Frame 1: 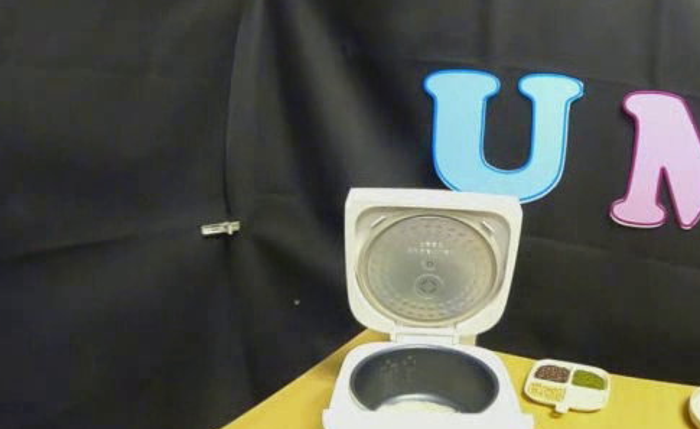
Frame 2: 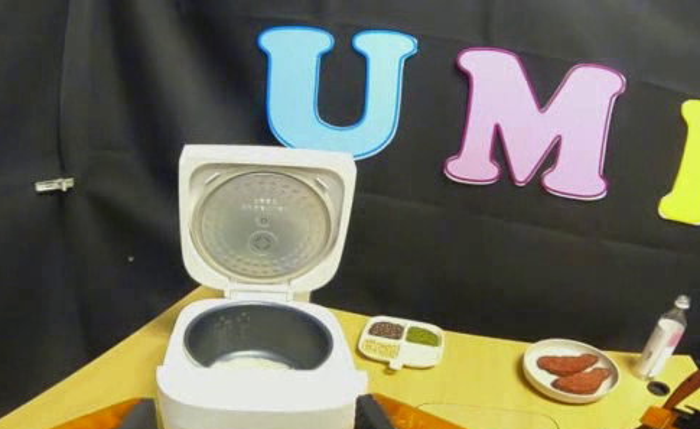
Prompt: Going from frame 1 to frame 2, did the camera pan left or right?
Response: right

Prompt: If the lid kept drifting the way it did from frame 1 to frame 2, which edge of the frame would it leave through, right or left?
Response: left

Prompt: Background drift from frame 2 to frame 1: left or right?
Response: right

